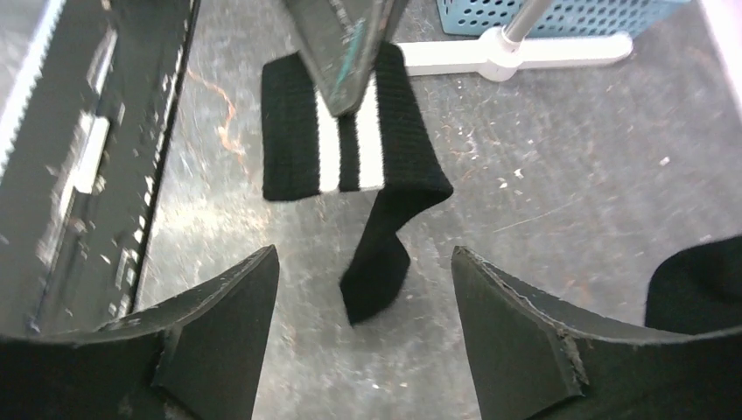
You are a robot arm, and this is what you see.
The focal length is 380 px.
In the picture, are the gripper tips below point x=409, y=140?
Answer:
yes
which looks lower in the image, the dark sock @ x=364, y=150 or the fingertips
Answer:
the fingertips
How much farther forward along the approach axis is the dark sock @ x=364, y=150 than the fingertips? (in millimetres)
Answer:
43 mm
